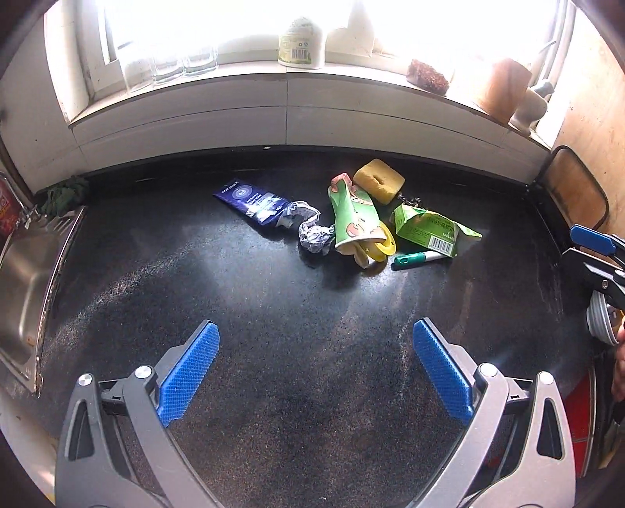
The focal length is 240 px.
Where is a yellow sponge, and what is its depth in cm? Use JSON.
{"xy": [379, 181], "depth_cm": 33.7}
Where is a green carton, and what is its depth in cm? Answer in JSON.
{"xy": [434, 229], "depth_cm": 31.7}
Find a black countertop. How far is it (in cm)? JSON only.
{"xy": [274, 313], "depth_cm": 26.9}
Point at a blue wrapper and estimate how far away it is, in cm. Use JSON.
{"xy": [250, 200], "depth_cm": 33.9}
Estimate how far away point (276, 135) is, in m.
0.369
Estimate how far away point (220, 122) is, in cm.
33.2
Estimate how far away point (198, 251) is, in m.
0.304
